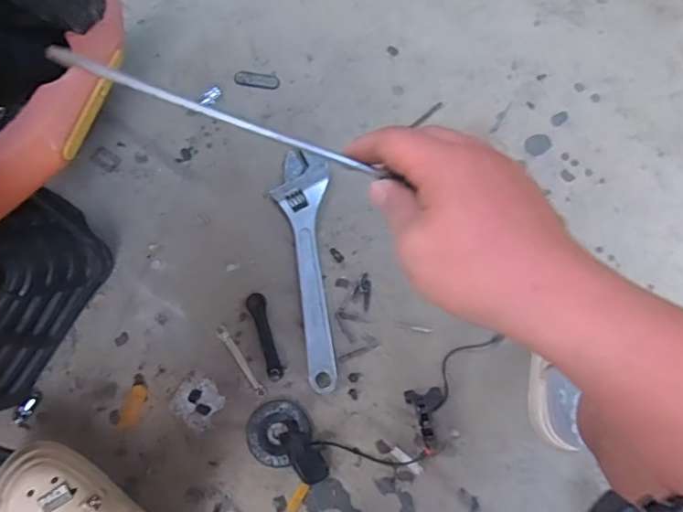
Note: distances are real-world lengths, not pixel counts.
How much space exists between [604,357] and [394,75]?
0.698 meters

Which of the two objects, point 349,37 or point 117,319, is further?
point 349,37

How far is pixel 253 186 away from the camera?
2.605ft

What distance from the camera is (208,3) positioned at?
33.79 inches

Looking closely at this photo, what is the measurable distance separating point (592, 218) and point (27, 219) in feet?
2.561

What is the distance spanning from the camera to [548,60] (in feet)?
2.851

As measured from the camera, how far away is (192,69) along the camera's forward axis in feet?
2.705

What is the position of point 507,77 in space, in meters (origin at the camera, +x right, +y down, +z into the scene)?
(0.264, -0.285, 0.861)

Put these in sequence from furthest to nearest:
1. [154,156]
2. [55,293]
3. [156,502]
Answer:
[154,156]
[156,502]
[55,293]

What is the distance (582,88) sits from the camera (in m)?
0.858

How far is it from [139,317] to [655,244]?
2.525ft

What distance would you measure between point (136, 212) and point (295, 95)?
1.007 ft

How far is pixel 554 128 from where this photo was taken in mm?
842

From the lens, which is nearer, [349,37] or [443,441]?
[443,441]

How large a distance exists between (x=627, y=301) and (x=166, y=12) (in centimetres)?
85.0

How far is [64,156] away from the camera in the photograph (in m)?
0.553

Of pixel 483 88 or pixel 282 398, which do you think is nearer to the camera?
pixel 282 398

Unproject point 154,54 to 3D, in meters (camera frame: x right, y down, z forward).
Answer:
(-0.301, -0.325, 0.834)

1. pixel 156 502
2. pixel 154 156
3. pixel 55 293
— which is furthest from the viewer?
pixel 154 156

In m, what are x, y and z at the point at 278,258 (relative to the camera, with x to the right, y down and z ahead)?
(-0.094, 0.003, 0.774)

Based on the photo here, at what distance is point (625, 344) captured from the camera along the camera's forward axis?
0.726 feet

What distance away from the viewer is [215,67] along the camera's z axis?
0.827m

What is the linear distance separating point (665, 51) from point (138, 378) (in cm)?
95.2
